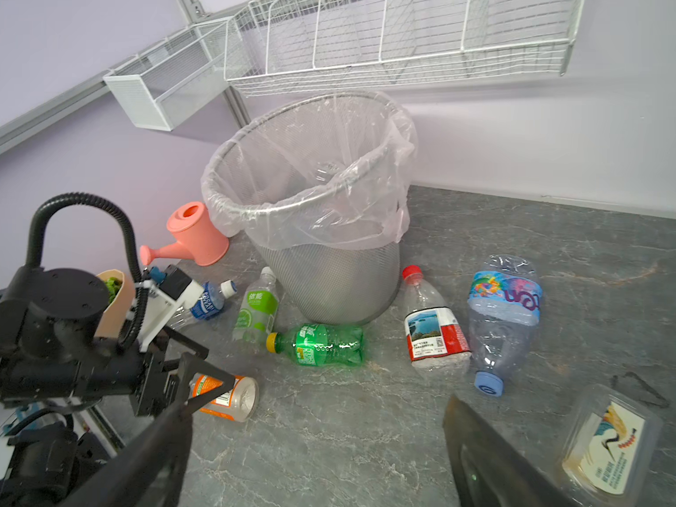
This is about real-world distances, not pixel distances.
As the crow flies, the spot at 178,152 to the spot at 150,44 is 22.1cm.
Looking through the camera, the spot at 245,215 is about 31.7cm away.
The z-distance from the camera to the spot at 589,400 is 33.9cm.
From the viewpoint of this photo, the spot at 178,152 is 72.6cm away.
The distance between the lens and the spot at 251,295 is 53.8cm.
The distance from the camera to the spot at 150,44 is 63.3cm.
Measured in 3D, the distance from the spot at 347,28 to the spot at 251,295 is 49.7cm.
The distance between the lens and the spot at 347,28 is 55.5cm.
